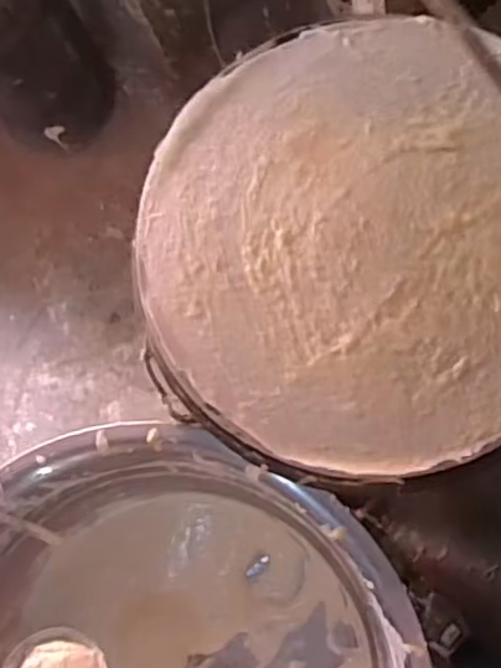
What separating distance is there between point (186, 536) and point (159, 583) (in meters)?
0.065

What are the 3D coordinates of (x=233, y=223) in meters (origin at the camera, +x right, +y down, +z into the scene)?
(-0.013, -0.092, 0.649)

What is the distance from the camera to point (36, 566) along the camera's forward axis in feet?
3.030

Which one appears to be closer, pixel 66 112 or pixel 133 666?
pixel 133 666

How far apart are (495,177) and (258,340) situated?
0.774ft

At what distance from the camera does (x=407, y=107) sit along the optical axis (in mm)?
648

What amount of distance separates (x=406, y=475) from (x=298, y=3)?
121.0 cm

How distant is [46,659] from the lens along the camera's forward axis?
67.4cm

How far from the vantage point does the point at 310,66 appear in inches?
26.41

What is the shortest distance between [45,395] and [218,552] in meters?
0.827

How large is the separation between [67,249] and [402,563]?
3.176 ft

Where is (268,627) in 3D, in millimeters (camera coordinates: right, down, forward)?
(21, 350, 858)

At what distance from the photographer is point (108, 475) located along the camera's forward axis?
2.679ft

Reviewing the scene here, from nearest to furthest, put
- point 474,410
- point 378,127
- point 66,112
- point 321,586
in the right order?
point 474,410
point 378,127
point 321,586
point 66,112

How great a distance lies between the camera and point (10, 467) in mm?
791

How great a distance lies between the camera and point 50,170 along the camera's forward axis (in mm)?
1677

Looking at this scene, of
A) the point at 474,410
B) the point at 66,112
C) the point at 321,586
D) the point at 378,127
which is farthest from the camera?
the point at 66,112

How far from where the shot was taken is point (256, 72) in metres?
0.677

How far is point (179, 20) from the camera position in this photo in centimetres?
156.4

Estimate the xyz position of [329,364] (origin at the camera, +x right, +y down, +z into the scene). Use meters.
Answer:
(0.065, 0.026, 0.604)

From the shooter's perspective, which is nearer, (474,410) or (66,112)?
(474,410)

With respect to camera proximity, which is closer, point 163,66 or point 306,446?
point 306,446

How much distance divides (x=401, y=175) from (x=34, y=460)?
466mm
